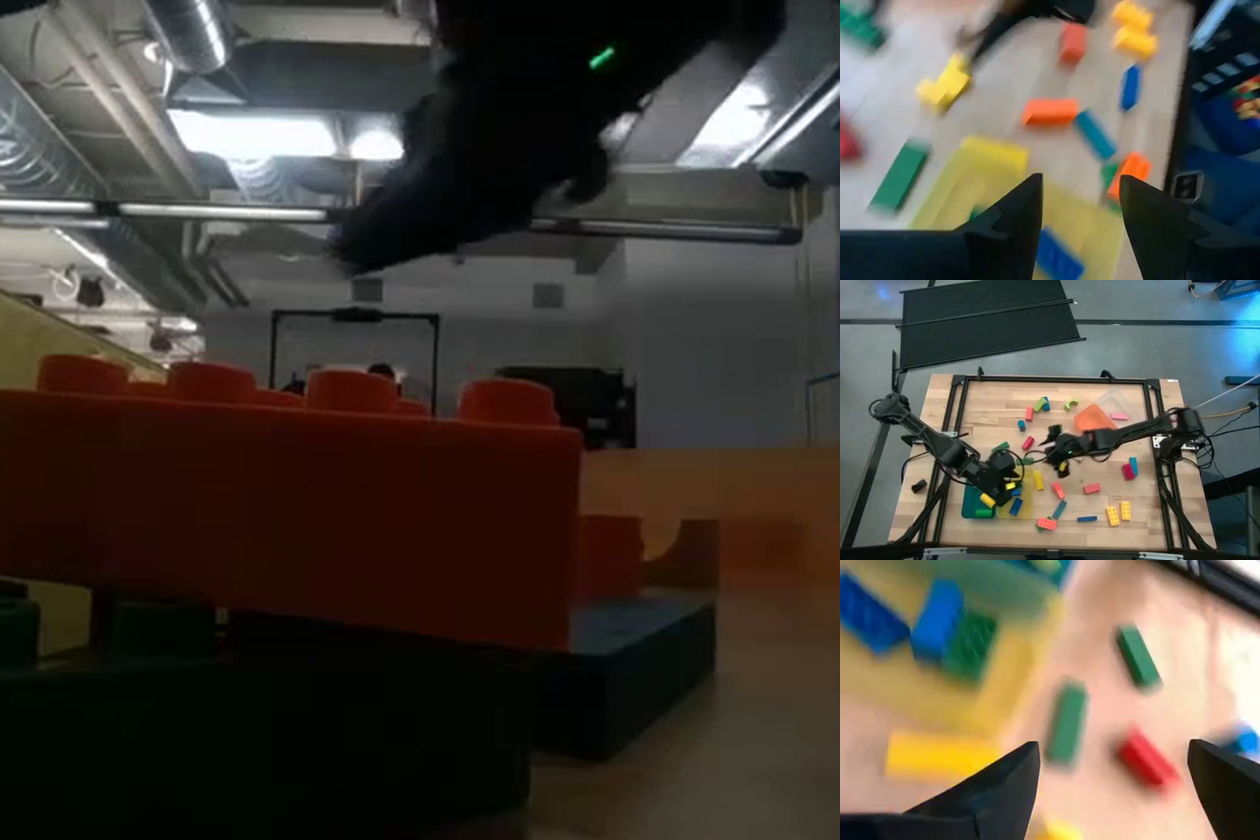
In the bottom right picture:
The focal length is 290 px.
- the red block at pixel <1146, 761> lateral displacement from the jaws: 4.2 cm to the right
- Fingers up or down in cam image for the red block at pixel <1146, 761>: down
- the long yellow block at pixel <936, 755> sideways distance from gripper: 11.6 cm to the left
- forward reach from the jaw tips to the red block at pixel <1146, 761>: 12.0 cm
- viewer distance to the green bar at pixel <1067, 723>: 24.9 cm
- range to the long yellow block at pixel <936, 755>: 20.1 cm
